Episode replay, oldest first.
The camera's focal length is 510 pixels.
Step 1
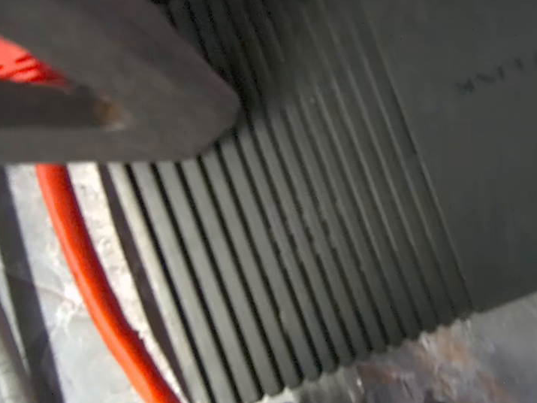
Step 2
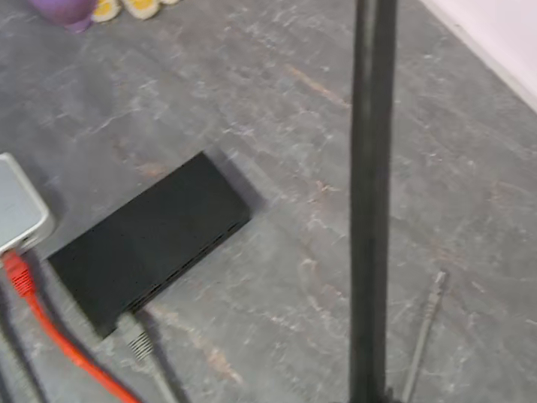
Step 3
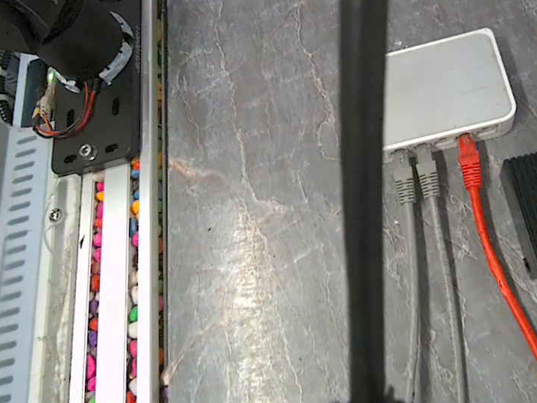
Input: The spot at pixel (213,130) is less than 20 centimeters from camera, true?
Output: No.
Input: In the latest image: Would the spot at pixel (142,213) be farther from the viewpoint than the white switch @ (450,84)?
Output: Yes.
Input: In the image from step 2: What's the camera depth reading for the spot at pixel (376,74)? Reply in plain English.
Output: Along the camera's viewing axis, the spot at pixel (376,74) is 6.8 centimeters out.
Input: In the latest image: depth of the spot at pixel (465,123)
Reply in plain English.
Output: The spot at pixel (465,123) is at a depth of 31.3 centimeters.
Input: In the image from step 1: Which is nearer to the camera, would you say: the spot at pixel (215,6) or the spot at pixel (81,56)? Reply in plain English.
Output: Comparing the spot at pixel (215,6) and the spot at pixel (81,56), the smaller distance from the camera belongs to the spot at pixel (81,56).
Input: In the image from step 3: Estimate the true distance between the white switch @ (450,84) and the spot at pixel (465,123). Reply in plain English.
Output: The white switch @ (450,84) and the spot at pixel (465,123) sit about 3.0 centimeters from each other.
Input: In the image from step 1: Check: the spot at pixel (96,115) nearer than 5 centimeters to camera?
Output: No.
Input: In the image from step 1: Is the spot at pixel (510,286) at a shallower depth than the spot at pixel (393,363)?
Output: Yes.
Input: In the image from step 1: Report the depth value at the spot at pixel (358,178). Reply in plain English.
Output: Judging by eye, the spot at pixel (358,178) is 8.3 centimeters from the camera.
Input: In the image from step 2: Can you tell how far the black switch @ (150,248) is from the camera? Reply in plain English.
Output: From where the picture was taken, the black switch @ (150,248) is about 42.1 centimeters away.
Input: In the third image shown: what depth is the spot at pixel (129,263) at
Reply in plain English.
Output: Looking through the camera, the spot at pixel (129,263) is about 40.1 centimeters away.
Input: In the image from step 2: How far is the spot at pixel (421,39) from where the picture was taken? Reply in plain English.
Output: The z-distance from the camera to the spot at pixel (421,39) is 55.2 centimeters.
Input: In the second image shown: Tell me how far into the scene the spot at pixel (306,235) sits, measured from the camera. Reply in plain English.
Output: The camera sees the spot at pixel (306,235) at a depth of 45.8 centimeters.
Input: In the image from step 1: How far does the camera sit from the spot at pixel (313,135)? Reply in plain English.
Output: Looking through the camera, the spot at pixel (313,135) is about 8.4 centimeters away.
